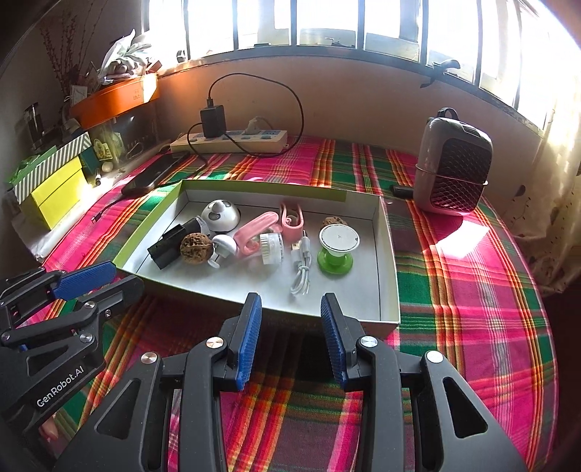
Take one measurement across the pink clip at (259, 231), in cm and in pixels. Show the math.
Actual span: about 4.6 cm
Edge pixels: (238, 247), (278, 218)
Apparent span = sqrt((278 - 238)^2 + (247 - 218)^2) = 49 px
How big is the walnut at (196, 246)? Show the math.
Actual span: about 2.8 cm
Edge pixels: (196, 232), (196, 264)
Apparent span = 264 - 232 = 32 px
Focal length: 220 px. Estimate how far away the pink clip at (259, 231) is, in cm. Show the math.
Depth = focal length * actual span / apparent span = 220 * 4.6 / 49 = 20.7 cm
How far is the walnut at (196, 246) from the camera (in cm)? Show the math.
Depth = focal length * actual span / apparent span = 220 * 2.8 / 32 = 19.2 cm
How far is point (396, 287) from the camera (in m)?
0.142
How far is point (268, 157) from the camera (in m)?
0.378
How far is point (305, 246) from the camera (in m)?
0.200
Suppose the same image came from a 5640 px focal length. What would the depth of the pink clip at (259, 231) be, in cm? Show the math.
Depth = focal length * actual span / apparent span = 5640 * 4.6 / 49 = 529.5 cm
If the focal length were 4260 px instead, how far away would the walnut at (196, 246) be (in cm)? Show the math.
Depth = focal length * actual span / apparent span = 4260 * 2.8 / 32 = 372.8 cm
